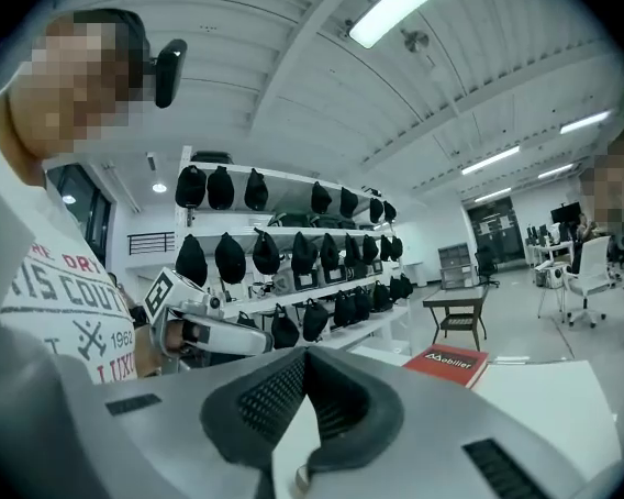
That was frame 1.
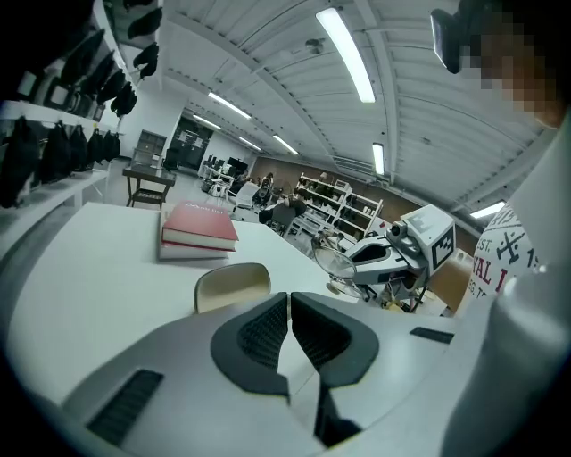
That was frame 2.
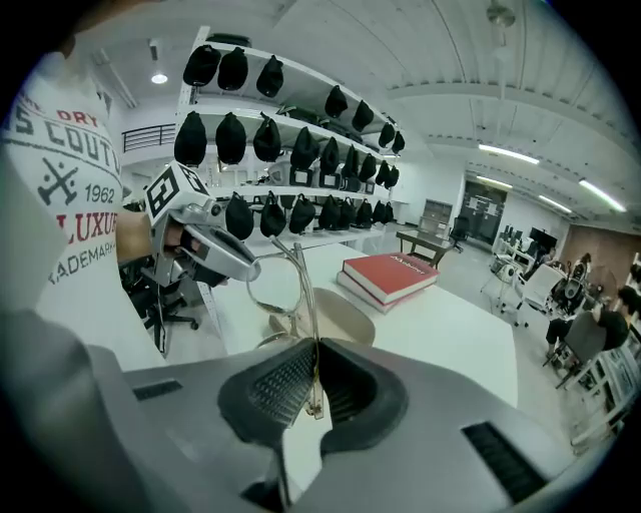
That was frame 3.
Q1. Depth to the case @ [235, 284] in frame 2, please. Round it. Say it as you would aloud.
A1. twenty-four centimetres

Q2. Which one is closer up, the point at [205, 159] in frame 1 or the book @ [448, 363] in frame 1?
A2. the book @ [448, 363] in frame 1

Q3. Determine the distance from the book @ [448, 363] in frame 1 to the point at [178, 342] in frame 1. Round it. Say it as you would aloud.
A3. fifty-four centimetres

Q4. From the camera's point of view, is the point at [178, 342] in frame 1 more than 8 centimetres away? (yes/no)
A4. yes

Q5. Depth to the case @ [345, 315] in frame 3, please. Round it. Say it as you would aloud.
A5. twenty-six centimetres

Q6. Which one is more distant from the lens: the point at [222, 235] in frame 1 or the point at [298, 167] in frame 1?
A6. the point at [298, 167] in frame 1

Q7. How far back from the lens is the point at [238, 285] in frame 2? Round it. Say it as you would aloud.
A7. twenty-five centimetres

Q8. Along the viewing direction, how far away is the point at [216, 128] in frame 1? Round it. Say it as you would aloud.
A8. one hundred fifty-three centimetres

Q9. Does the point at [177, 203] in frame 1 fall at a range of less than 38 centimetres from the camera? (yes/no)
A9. no

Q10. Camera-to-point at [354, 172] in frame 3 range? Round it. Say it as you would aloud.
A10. one hundred eleven centimetres

